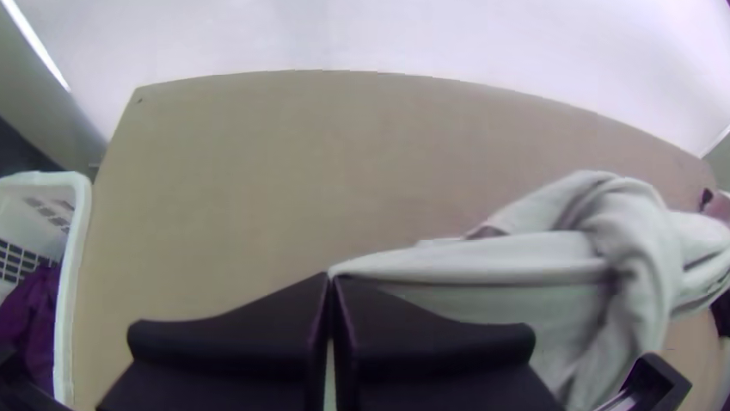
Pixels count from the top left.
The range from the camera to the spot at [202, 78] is 278 mm.
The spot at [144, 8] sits 267 mm from the camera.
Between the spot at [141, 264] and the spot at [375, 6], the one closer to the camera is the spot at [141, 264].
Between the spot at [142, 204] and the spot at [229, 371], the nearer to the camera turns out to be the spot at [229, 371].
